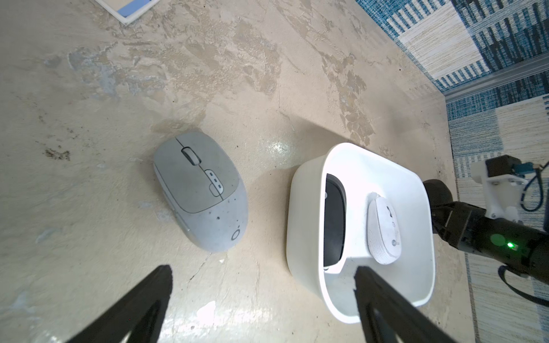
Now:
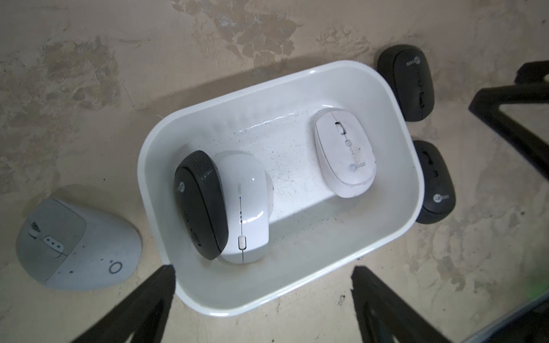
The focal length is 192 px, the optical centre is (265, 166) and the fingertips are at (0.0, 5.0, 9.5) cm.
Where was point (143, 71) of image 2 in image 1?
[293, 90]
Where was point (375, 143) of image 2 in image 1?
[403, 233]
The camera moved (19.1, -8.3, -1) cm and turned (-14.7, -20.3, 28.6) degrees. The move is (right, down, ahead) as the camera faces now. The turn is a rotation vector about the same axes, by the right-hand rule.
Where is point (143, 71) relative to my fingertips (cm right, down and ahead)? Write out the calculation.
Match in image 1: (293, 90)
Lens distortion: small
Corrected for the turn = (293, 90) rotated by (14.7, 20.3, -28.6) degrees = (310, -9)
Shift in x = 310 - 143 = 167 px
Pixels from centre = 310 - 265 = 45 px
Depth = (focal length * move right - pixels from centre * move ahead) / shift = (192 * 19.1 - 45 * (-1)) / 167 = (3667.2 - (-45)) / 167 = 3712.2 / 167 = 22.2 cm
Right of the camera ≈ -14.0 cm
Down from the camera ≈ -10.3 cm
Offset = (right, down, depth) - fingertips = (-14.0, -10.3, 22.2) - (0.0, 5.0, 9.5) = (-14.0, -15.3, 12.7) cm
Between the fingers? no
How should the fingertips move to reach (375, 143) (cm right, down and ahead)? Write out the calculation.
Match in image 1: (403, 233)
Lens distortion: small
Corrected for the turn = (403, 233) rotated by (14.7, 20.3, -28.6) degrees = (557, 73)
Shift in x = 557 - 375 = 182 px
Pixels from centre = 557 - 265 = 292 px
Depth = (focal length * move right - pixels from centre * move ahead) / shift = (192 * 19.1 - 292 * (-1)) / 182 = (3667.2 - (-292)) / 182 = 3959.2 / 182 = 21.8 cm
Right of the camera = (x - centre x) * depth / focal length = (375 - 265) * 21.8 / 192 = 12.5 cm
Down from the camera = (y - centre y) * depth / focal length = (143 - 166) * 21.8 / 192 = -2.6 cm
Offset = (right, down, depth) - fingertips = (12.5, -2.6, 21.8) - (0.0, 5.0, 9.5) = (12.5, -7.6, 12.3) cm
Between the fingers? no
